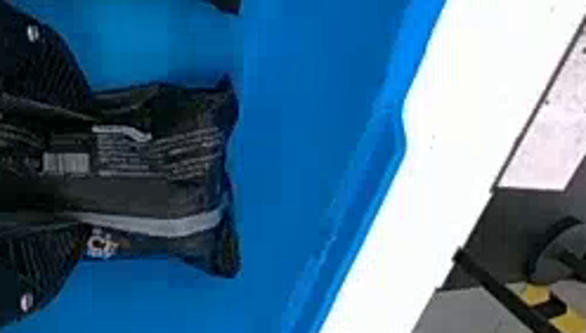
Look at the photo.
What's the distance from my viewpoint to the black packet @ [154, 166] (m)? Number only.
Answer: 0.180
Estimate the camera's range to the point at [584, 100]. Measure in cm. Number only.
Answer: 175.9
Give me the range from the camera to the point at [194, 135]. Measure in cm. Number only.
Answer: 18.3
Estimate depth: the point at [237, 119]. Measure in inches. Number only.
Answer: 8.9
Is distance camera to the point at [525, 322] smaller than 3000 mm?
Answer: yes
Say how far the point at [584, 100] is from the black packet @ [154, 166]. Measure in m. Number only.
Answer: 1.887
